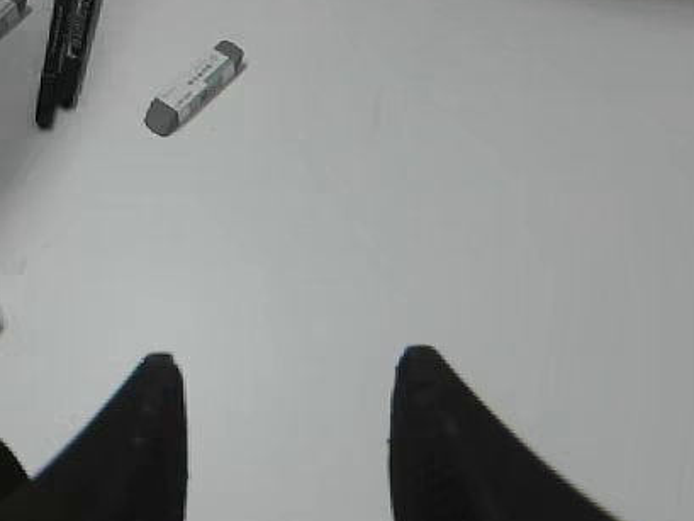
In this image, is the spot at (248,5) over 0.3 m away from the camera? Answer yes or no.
yes
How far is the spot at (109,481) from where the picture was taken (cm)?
From the viewpoint of this photo, the spot at (109,481) is 8.2 cm away.
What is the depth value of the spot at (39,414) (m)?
The spot at (39,414) appears at a camera distance of 0.331 m.
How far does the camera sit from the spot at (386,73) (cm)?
The distance from the camera to the spot at (386,73) is 43.7 cm.
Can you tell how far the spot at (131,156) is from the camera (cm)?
From the lens, the spot at (131,156) is about 39.5 cm away.
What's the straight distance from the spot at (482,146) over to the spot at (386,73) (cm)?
The spot at (482,146) and the spot at (386,73) sit about 6.5 cm from each other.
